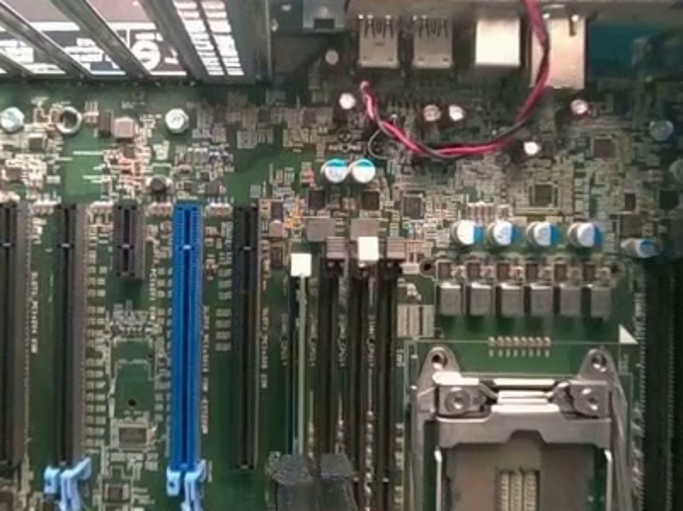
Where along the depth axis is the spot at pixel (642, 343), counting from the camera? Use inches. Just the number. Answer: 9.8
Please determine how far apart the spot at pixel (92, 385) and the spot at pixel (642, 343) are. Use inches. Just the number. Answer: 7.7
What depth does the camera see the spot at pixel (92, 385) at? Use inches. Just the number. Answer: 9.1
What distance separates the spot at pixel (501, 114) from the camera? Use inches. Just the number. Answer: 9.5
